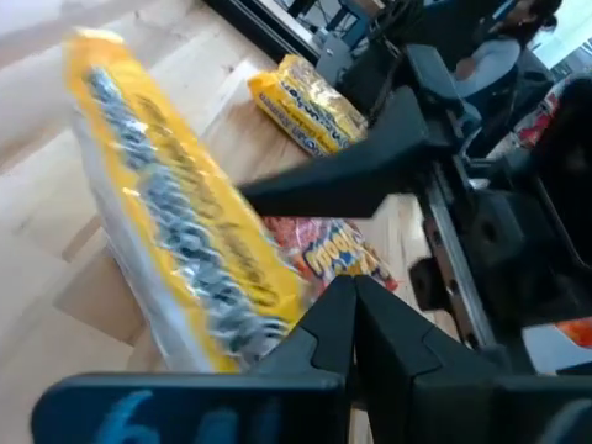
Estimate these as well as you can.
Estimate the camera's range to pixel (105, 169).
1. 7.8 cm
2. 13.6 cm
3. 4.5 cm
2

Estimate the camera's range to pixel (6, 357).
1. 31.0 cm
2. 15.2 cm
2

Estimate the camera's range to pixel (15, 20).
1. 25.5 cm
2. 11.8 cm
1

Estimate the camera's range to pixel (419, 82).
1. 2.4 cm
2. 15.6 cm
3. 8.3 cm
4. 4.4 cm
2

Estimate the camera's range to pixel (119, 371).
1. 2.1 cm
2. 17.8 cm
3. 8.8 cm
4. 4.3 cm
2

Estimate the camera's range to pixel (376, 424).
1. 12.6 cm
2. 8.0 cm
2

